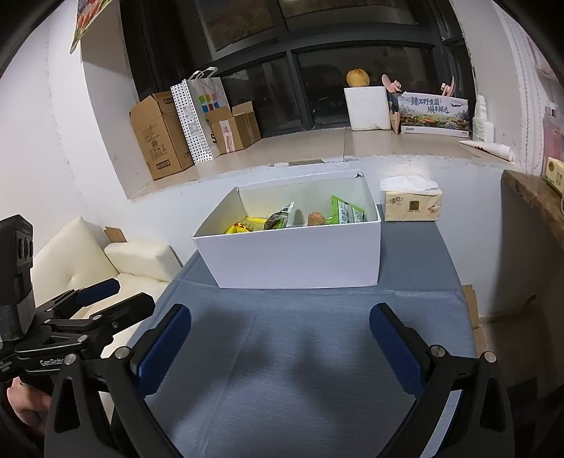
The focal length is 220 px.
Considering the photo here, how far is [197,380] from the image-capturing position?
0.249m

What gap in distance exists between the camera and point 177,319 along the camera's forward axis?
0.095m

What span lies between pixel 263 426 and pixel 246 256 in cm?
24.4

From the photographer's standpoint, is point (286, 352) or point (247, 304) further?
point (247, 304)

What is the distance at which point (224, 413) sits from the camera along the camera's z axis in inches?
8.05

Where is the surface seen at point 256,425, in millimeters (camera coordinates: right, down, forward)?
(-26, 215, 188)

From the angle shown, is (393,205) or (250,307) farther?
(393,205)

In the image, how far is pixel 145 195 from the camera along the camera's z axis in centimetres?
75.4

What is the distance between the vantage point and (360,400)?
187mm

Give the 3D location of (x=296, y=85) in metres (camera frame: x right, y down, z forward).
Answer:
(0.086, -0.728, 0.802)

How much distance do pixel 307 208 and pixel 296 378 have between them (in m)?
0.351

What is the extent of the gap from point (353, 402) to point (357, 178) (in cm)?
39.6

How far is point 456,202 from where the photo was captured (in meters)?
0.420

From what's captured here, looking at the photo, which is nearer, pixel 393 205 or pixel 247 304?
pixel 247 304

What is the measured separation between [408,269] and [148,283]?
3.457 feet

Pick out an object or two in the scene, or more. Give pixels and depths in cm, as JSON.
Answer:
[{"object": "beige paper tissue pack", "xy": [410, 204], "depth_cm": 39.1}]

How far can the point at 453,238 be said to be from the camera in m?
0.479

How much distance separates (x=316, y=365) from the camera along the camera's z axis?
9.47 inches
